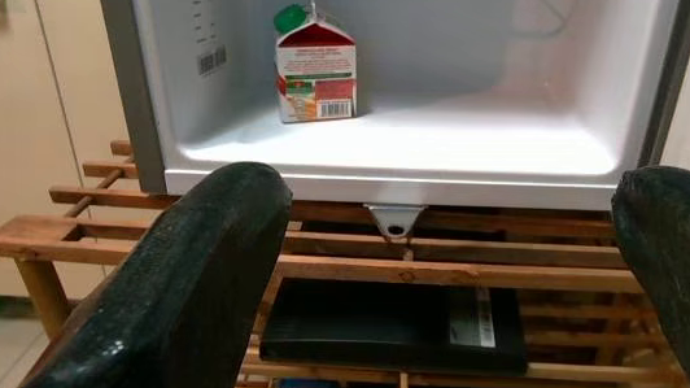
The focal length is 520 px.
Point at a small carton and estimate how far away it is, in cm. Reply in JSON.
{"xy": [314, 51], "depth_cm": 45.0}
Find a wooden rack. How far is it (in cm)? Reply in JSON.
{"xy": [557, 257], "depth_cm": 38.7}
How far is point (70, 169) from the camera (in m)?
0.933
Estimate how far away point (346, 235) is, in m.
0.399
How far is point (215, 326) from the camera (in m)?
0.068
